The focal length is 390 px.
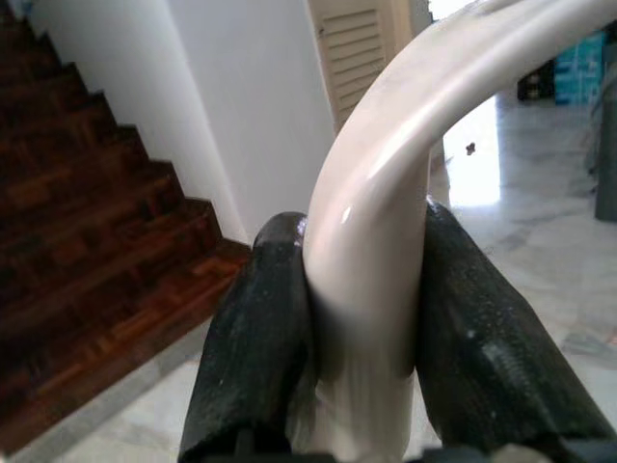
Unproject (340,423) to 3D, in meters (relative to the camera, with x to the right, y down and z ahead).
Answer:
(0.006, 0.041, 0.080)

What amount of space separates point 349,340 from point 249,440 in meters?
0.024

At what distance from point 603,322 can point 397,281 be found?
113.5 cm

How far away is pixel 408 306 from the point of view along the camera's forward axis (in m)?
0.066

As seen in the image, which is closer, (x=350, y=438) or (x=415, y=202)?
(x=415, y=202)

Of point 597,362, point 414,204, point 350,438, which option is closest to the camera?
point 414,204

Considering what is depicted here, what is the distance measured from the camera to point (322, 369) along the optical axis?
7.0 cm

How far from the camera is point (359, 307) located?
6.5 centimetres

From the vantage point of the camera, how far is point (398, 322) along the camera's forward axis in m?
0.067

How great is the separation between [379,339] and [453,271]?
0.017 meters

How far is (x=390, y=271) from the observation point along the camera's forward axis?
0.202 feet

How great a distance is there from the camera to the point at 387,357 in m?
0.071

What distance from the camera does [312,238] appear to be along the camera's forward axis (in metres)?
0.063

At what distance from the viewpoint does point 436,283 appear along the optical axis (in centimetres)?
6.4

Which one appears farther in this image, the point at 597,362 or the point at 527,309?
the point at 597,362

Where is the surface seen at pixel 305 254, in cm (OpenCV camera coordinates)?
(-0.1, 0.5, 6.6)

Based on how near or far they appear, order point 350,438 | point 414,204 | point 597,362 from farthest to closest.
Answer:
1. point 597,362
2. point 350,438
3. point 414,204

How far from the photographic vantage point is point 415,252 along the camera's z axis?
62 millimetres

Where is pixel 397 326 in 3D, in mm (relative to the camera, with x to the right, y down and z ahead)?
(15, 17, 67)

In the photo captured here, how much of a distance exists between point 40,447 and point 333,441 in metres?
1.130

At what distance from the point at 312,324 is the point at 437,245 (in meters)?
0.025
